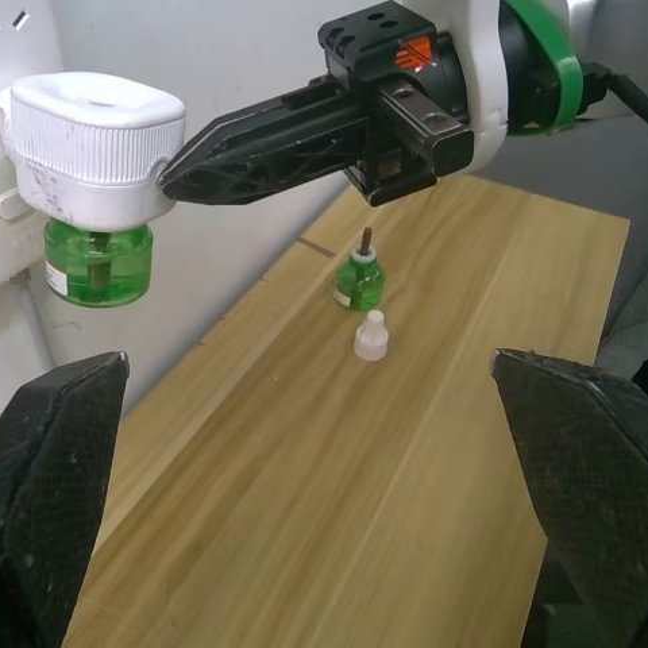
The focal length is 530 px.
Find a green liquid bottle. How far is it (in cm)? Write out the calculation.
Position in the image: (96, 269)
Opposite edges: (47, 261), (150, 269)
Span in the image = √((150 - 47)² + (269 - 261)²) = 103 px
Real span ≈ 3.8 cm
Depth = focal length × real span / span in the image = 530 × 3.8 / 103 = 19.6 cm
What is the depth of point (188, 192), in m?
0.180
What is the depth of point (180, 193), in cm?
18.0
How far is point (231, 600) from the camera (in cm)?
32.5
